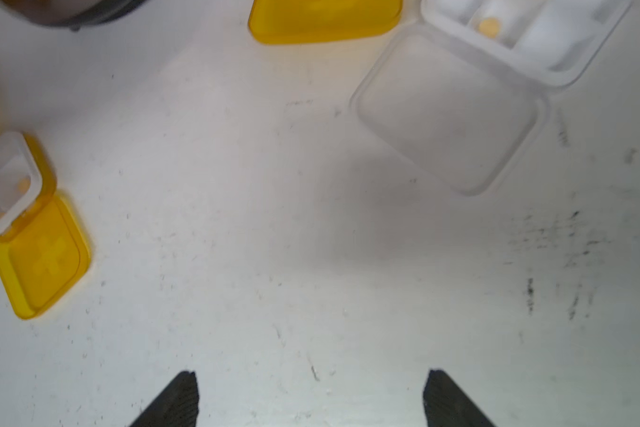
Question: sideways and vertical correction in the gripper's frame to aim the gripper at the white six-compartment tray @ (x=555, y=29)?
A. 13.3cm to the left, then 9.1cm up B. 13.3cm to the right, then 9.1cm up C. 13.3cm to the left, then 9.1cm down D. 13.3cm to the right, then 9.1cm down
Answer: B

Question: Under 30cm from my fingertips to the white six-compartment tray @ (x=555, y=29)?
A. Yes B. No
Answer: A

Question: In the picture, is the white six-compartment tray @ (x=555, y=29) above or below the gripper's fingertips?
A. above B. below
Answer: A

